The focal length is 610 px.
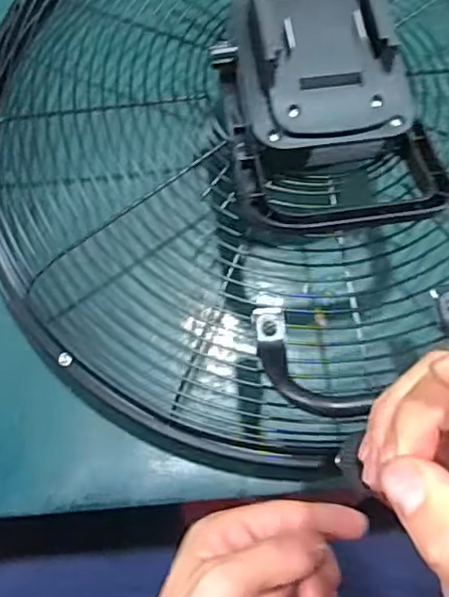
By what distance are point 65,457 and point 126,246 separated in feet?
0.467

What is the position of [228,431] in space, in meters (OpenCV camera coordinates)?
(0.002, 0.081, 0.393)

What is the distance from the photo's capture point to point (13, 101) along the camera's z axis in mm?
409

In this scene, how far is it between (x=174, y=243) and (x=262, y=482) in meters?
0.165

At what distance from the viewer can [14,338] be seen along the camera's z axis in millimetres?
398

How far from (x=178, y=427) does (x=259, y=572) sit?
0.387 ft

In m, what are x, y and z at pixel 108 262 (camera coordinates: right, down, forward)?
(-0.081, -0.028, 0.417)

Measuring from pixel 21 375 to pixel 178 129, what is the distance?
204mm

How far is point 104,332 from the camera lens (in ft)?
1.333

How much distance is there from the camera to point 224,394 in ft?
1.308

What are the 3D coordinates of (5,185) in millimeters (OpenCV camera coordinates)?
(-153, -81, 410)

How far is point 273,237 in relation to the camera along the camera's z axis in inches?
16.52

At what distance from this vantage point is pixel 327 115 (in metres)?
0.325

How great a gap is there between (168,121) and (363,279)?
18.0 cm

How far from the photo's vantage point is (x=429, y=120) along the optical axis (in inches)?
16.98

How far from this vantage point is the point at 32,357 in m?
0.397

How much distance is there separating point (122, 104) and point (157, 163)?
0.165 ft

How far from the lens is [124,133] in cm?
43.2
